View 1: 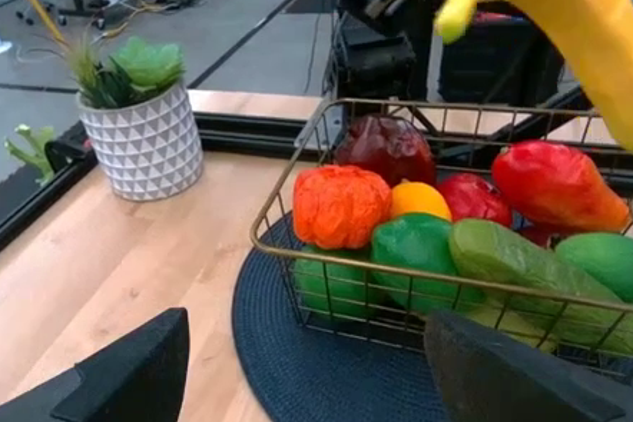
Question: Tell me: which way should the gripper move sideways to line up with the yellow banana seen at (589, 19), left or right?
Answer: right

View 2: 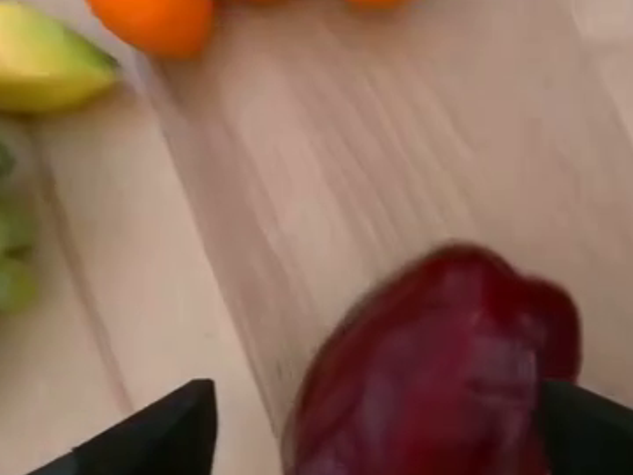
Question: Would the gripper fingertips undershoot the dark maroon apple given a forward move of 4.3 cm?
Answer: No.

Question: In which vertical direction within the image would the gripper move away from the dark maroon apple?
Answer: up

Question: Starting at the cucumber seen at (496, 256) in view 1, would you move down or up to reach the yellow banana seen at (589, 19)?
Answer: up

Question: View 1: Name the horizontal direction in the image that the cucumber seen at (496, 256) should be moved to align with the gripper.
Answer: left

